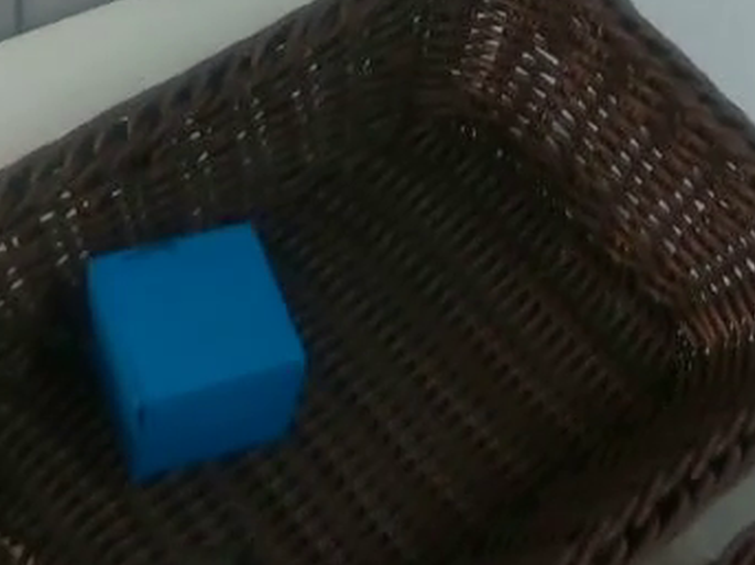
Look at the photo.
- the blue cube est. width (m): 0.054
